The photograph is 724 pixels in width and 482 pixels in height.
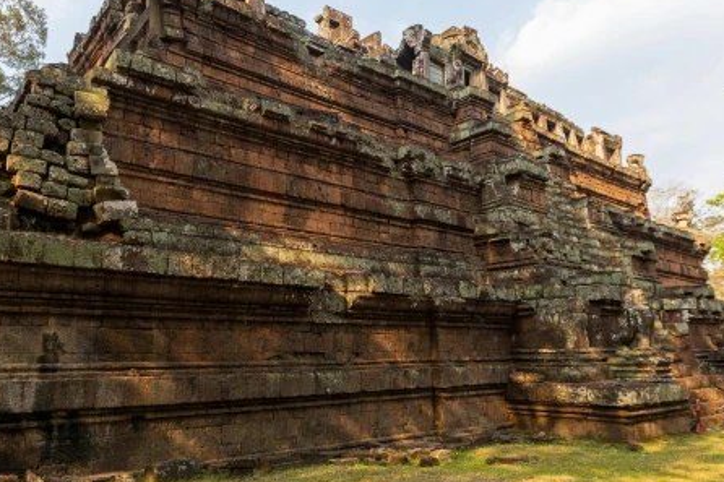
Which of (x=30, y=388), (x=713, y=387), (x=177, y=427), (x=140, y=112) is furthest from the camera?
(x=713, y=387)

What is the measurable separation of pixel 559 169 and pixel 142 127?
12.9 meters

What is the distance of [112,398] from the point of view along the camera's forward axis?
484 centimetres

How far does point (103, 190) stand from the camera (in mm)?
5279

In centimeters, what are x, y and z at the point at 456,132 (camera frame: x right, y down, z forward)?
(200, -241, 1276)

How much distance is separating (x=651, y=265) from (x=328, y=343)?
1304cm

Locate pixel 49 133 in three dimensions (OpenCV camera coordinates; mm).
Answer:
(-3243, -1117, 5355)

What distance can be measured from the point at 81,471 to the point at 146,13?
7034mm

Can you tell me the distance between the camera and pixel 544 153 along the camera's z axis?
14.1 m

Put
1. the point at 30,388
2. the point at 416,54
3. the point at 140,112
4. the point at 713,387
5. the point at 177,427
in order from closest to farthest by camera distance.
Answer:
the point at 30,388 < the point at 177,427 < the point at 140,112 < the point at 713,387 < the point at 416,54

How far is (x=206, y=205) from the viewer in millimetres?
7190

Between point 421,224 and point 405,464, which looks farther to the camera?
point 421,224

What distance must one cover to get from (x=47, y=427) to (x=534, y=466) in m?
4.95

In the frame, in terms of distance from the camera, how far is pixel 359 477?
5285 mm

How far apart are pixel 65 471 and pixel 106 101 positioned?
3.84 metres

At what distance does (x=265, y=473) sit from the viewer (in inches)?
211

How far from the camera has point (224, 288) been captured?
18.5 ft

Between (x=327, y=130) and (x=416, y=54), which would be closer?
(x=327, y=130)

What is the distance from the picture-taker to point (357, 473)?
18.0 ft

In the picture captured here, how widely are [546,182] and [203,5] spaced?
7.38m

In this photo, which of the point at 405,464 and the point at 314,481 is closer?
the point at 314,481

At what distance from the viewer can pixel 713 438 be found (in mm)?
8472

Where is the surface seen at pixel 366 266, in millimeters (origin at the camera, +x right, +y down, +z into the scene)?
(12, 366, 7970)
